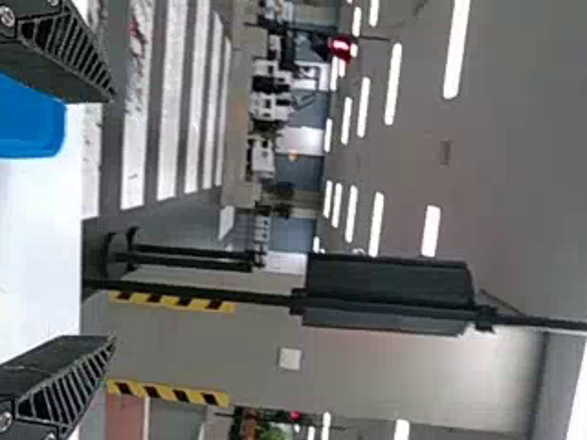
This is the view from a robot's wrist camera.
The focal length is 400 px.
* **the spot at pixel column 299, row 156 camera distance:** 362.8 inches
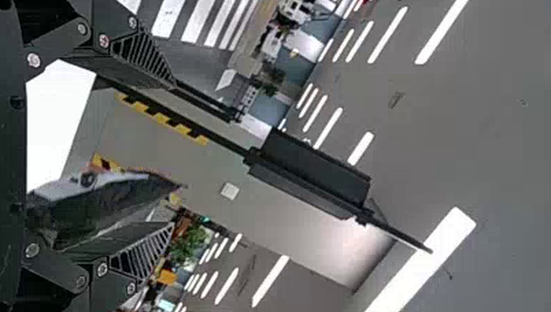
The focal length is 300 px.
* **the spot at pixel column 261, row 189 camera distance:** 95.5 inches
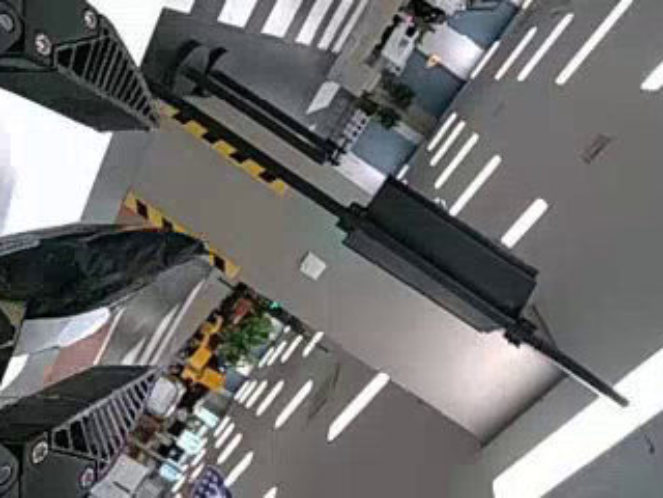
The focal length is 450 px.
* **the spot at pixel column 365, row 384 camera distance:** 179.0 inches
